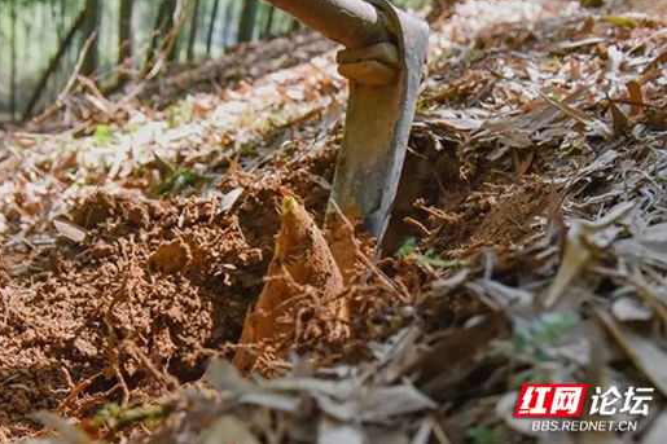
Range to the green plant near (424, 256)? The green plant near (424, 256) sits about 136 centimetres away.
